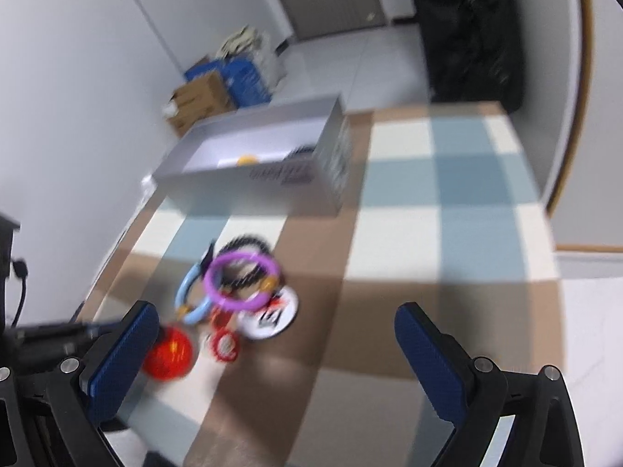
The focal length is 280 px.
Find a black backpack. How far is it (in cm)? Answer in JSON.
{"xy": [476, 15], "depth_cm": 24.0}
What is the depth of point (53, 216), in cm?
78.3
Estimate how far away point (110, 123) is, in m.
0.957
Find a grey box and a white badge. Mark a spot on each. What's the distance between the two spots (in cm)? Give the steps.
Grey box: pixel (200, 175), depth ~ 23.8 cm
White badge: pixel (261, 324), depth ~ 17.6 cm
Gap in the image plane ~ 12.1 cm
Depth gap = 23.8 - 17.6 = 6.2 cm
Straight-line distance = sqrt(gap in the image plane**2 + depth gap**2) = sqrt(12.1**2 + 6.2**2) = 13.6 cm
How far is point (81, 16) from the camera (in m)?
0.715
